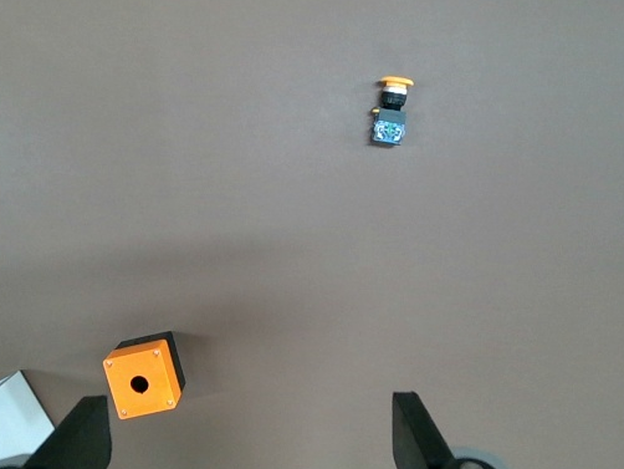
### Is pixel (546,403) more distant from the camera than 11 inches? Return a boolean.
True

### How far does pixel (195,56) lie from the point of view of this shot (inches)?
22.6 inches.

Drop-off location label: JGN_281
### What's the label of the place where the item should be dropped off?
JGN_281

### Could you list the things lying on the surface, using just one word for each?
box, button

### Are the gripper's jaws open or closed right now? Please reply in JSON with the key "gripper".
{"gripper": "open"}

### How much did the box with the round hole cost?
Can't tell from the photo.

